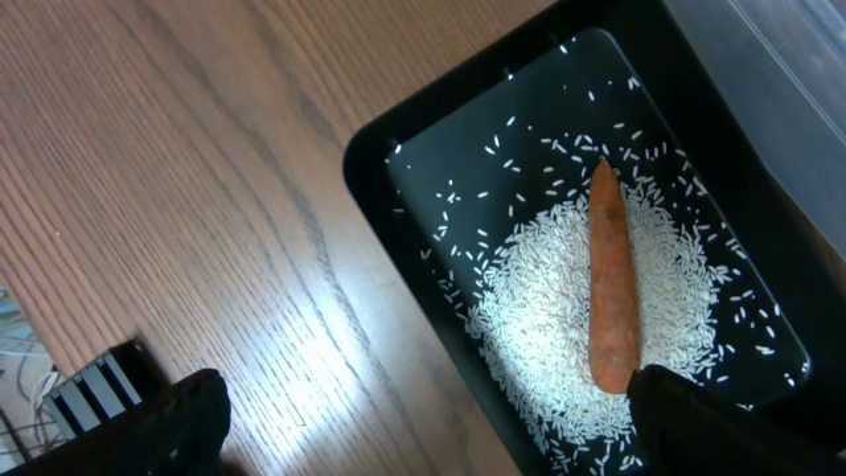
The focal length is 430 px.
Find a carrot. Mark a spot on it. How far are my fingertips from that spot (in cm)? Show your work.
Where the fingertips would meet: pixel (422, 391), depth ≈ 9.5 cm
Carrot: pixel (615, 315), depth ≈ 23.3 cm
Forward = object depth - fingertip depth = 23.3 - 9.5 = 13.8 cm
Right of the fingertips ≈ 10.4 cm
Down from the fingertips ≈ 0.8 cm
Total distance = sqrt(forward^2 + right^2 + down^2) = sqrt(13.8^2 + 10.4^2 + 0.8^2) = 17.3 cm
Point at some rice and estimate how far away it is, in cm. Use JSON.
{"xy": [530, 316], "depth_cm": 25.9}
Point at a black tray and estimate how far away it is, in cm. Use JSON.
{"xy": [504, 86], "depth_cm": 25.6}
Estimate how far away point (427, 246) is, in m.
0.265
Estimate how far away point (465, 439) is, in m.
0.272
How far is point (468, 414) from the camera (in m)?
0.271
